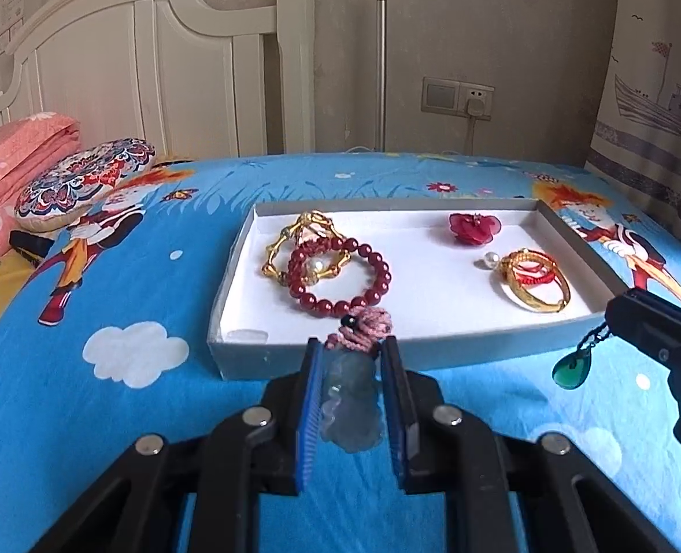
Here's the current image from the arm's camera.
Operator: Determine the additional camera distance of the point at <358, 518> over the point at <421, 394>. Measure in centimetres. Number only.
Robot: 4.6
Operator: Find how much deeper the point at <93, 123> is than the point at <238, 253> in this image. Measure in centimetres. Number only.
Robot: 60.8
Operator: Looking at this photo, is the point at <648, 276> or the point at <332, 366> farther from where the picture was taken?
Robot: point at <648, 276>
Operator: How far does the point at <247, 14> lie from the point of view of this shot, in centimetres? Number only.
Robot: 64.3
